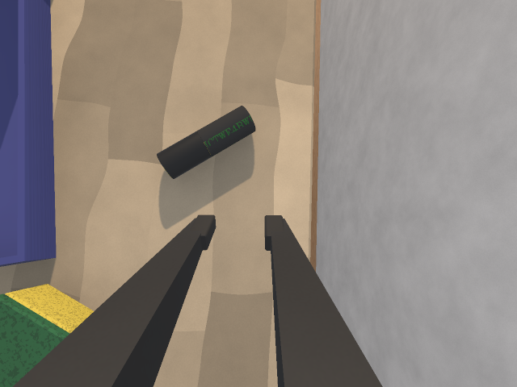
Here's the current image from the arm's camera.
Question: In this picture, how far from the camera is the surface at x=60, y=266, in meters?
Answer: 0.171 meters.

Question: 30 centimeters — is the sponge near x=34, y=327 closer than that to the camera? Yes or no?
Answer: Yes.

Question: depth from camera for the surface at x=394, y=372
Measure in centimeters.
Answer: 34.4 centimeters.

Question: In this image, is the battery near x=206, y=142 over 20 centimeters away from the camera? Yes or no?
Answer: No.

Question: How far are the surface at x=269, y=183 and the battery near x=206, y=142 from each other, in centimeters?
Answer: 5.5 centimeters.

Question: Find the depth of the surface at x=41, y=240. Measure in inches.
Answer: 6.4 inches.

